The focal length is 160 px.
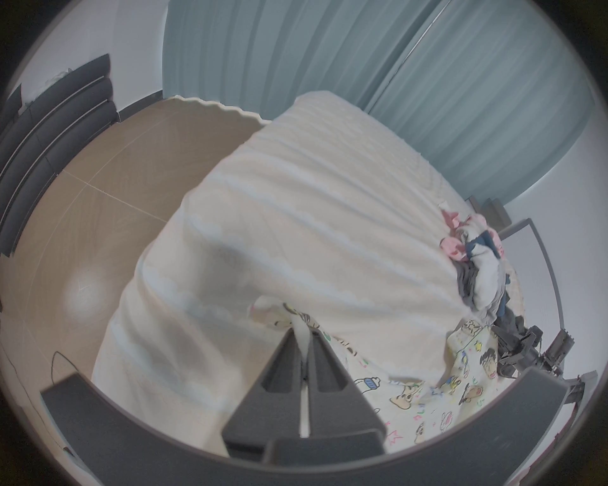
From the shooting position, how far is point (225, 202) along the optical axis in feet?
0.600

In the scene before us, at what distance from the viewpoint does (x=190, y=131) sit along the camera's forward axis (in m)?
0.765

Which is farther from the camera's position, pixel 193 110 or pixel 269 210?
pixel 193 110

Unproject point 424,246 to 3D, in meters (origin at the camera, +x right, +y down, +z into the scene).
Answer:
(0.256, 0.007, 0.294)

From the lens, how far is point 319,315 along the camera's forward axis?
15.7cm

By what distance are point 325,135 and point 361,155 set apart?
10.4 centimetres

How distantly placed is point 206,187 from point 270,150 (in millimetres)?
129

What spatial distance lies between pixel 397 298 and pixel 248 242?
212 mm

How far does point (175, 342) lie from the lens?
0.332ft

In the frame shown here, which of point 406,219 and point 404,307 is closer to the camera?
point 404,307

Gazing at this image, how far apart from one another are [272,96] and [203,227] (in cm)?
125.0

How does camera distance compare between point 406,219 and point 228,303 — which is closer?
point 228,303

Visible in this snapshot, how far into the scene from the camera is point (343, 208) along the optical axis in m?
0.247

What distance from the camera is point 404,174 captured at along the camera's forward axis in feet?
1.424

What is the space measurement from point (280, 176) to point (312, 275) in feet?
0.493

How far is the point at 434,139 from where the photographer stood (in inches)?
33.12

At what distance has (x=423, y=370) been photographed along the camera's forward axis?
0.166m

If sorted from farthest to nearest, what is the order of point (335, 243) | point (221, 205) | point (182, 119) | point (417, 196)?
point (182, 119) → point (417, 196) → point (335, 243) → point (221, 205)

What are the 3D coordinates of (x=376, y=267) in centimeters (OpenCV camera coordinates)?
(10.3, 3.5, 21.7)

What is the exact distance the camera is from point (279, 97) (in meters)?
0.895

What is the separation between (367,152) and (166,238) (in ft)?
1.552

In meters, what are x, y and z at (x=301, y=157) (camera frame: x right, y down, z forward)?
(-0.001, -0.151, 0.271)

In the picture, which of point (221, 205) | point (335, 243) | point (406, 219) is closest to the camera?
point (221, 205)
